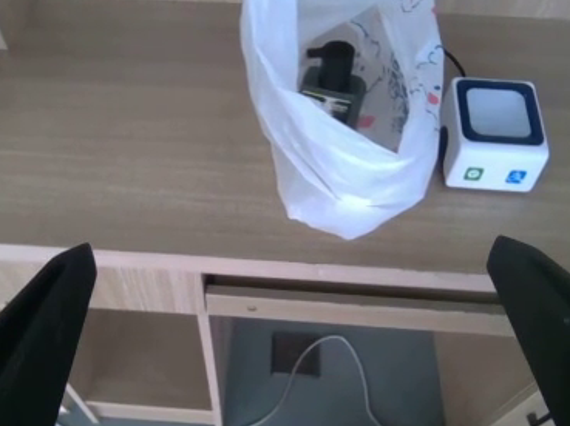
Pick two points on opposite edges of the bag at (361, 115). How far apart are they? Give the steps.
Actual size ≈ 14.9 cm
Edges: (258, 115), (439, 115)
Size in the image = 439 − 258 = 181 px
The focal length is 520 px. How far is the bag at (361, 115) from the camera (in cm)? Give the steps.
Depth = focal length × actual size ÷ size in the image = 520 × 14.9 ÷ 181 = 42.8 cm
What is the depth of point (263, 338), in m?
1.17
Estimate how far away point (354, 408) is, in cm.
107.6
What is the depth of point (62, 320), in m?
0.11
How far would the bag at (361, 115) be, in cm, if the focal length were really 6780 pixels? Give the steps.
Depth = focal length × actual size ÷ size in the image = 6780 × 14.9 ÷ 181 = 558.1 cm
